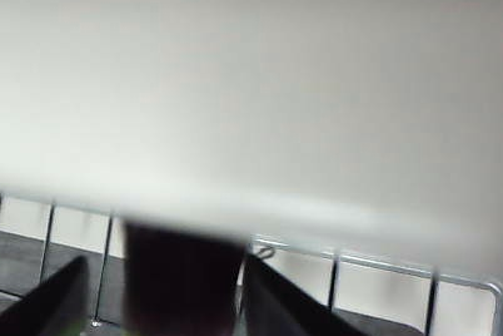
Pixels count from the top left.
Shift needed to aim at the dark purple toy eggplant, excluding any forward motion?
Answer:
0.2 cm to the right and 0.9 cm down.
